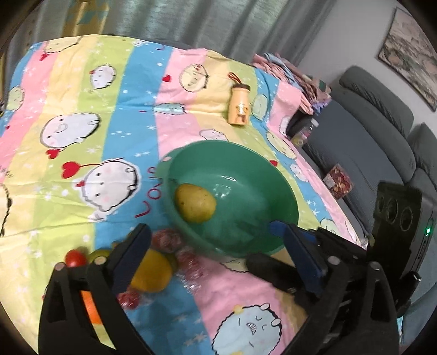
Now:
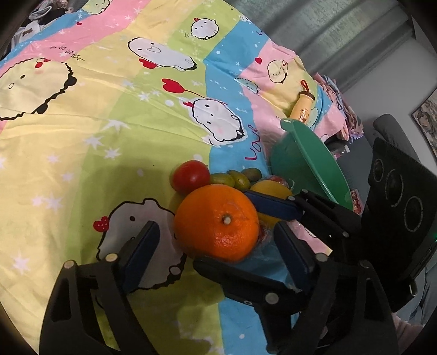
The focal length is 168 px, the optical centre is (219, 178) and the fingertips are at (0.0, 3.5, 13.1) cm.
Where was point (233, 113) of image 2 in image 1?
[131, 163]
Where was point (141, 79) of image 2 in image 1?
[47, 176]
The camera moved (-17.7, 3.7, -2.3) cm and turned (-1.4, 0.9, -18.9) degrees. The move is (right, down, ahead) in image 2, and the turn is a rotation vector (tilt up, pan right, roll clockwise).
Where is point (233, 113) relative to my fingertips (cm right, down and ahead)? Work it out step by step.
Same point in image 1: (131, 163)
Lens distortion: too large to triangulate
Depth: about 29.7 cm
Right of the camera: about 2.8 cm
Down from the camera: about -12.2 cm
Offset = (right, down, depth) - fingertips = (2.8, -12.2, 29.7) - (0.0, 3.5, 13.1) = (2.8, -15.7, 16.6) cm
If I closed now, would that point be between the fingertips? no
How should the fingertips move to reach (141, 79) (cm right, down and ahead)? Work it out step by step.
Same point in image 1: (47, 176)
Lens distortion: too large to triangulate
Depth: about 19.1 cm
Right of the camera: about -11.1 cm
Down from the camera: about -14.2 cm
Offset = (right, down, depth) - fingertips = (-11.1, -14.2, 19.1) - (0.0, 3.5, 13.1) = (-11.1, -17.7, 6.0) cm
If I closed now, would that point be between the fingertips? no
